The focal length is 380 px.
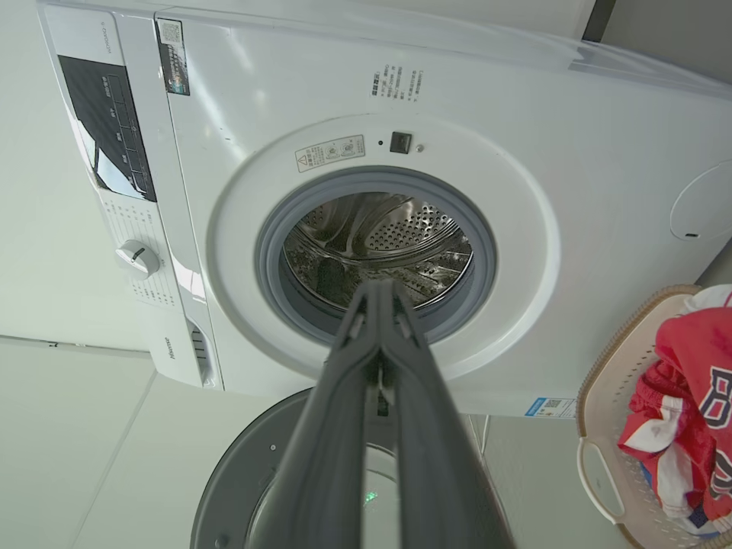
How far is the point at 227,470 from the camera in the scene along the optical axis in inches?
23.10

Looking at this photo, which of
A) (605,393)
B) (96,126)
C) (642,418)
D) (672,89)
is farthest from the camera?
(605,393)

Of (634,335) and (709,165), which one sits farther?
(634,335)

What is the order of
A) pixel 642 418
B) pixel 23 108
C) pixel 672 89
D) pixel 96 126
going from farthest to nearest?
1. pixel 23 108
2. pixel 642 418
3. pixel 96 126
4. pixel 672 89

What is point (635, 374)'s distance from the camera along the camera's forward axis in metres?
0.54

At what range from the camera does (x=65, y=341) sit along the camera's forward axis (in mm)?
1497

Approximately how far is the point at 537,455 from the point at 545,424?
0.09 m

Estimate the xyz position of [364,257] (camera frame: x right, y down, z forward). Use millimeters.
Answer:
(-4, -45, 971)

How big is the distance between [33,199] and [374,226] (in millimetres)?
1024

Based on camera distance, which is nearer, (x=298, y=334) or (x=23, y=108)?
(x=298, y=334)

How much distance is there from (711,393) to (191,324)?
2.125 feet

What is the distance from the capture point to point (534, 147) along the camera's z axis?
39.9cm

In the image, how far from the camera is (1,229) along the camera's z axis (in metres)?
1.18

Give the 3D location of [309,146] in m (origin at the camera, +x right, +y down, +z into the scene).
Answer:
(-0.064, -0.144, 0.422)

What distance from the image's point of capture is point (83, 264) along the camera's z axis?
1.25 m

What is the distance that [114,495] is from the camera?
102.7 centimetres

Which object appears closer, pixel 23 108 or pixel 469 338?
pixel 469 338

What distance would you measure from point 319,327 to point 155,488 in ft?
2.74

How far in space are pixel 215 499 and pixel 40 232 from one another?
43.50 inches

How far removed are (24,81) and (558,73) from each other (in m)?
1.19

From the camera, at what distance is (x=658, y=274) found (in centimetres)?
50.7

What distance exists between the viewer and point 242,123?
0.39 meters

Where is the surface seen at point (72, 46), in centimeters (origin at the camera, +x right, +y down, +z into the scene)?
(-28.9, -22.3, 36.2)
